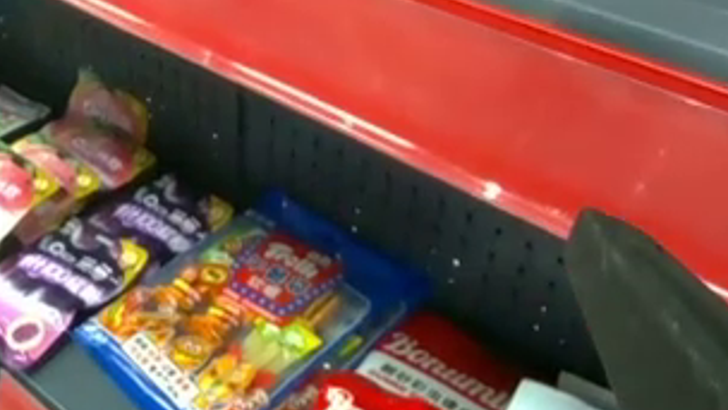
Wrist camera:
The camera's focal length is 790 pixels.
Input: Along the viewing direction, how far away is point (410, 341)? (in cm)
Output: 64.7cm
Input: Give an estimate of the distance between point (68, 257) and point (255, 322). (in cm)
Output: 19.1cm
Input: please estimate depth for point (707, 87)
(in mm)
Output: 173mm
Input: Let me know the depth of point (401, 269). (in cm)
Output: 68.9cm
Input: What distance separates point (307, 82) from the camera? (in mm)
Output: 213mm
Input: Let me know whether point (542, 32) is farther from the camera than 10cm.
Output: yes
